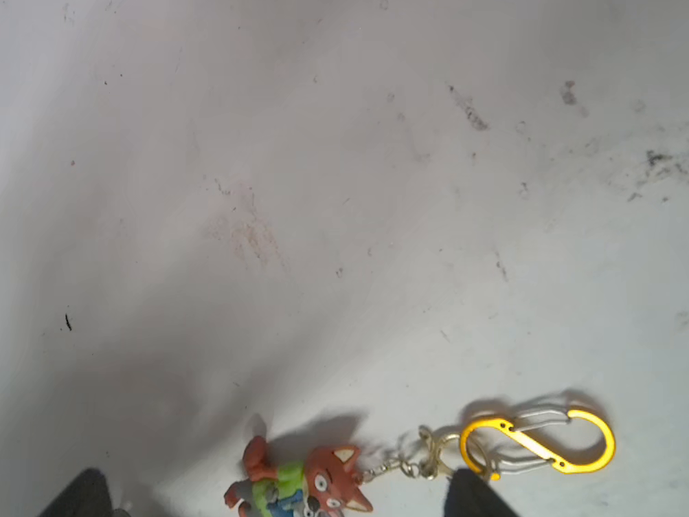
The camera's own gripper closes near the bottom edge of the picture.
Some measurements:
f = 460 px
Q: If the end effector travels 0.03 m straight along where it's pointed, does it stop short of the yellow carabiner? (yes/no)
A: yes
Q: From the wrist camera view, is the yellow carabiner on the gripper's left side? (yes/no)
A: no
